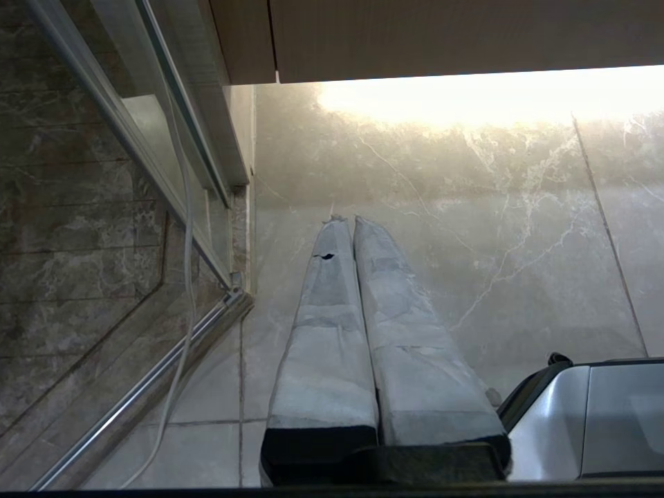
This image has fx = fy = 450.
Does the gap between the lens and the spot at pixel (294,107) exceed 20 in? Write 1 for yes and 0 for no.

1

Calculate the distance from the spot at pixel (94,34) to the spot at pixel (566,33).

20.4 in

How much depth separates the spot at pixel (94,34) from the spot at pixel (151,284)?

15.8 in

Quick one: depth of the spot at pixel (510,76)?

33.6 in

